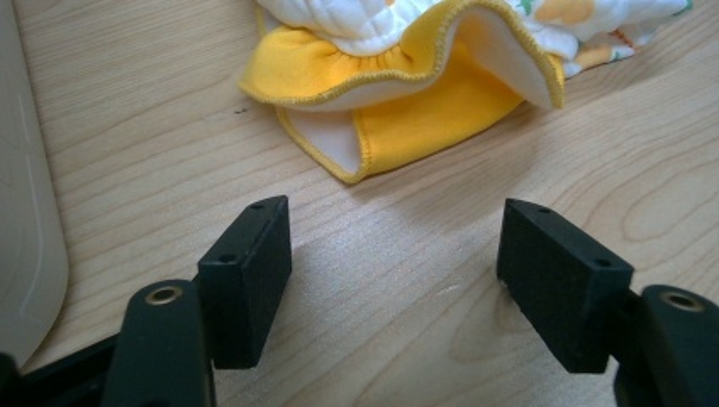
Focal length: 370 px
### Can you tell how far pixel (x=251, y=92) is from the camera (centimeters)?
About 12 cm.

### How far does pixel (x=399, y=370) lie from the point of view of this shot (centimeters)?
Close to 9 cm.

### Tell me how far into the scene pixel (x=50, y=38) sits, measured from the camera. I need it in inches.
About 6 in.

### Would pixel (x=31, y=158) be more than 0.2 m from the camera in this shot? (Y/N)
N

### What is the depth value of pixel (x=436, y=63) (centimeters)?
About 9 cm from the camera.

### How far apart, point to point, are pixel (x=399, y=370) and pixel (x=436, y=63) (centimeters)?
I get 8 cm.

